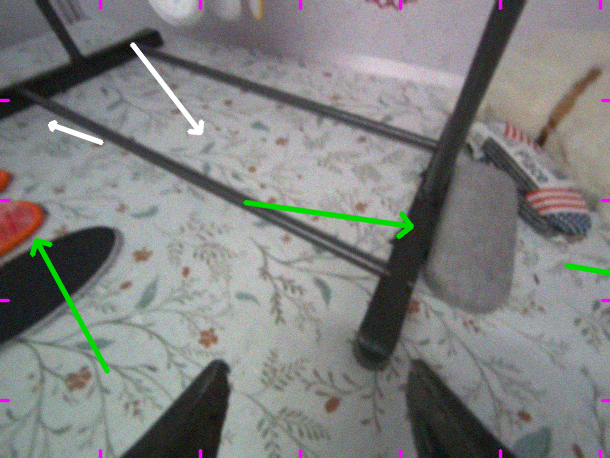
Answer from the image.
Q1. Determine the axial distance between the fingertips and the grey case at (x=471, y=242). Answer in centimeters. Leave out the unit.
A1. 12.2

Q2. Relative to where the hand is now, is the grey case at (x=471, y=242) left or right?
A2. right

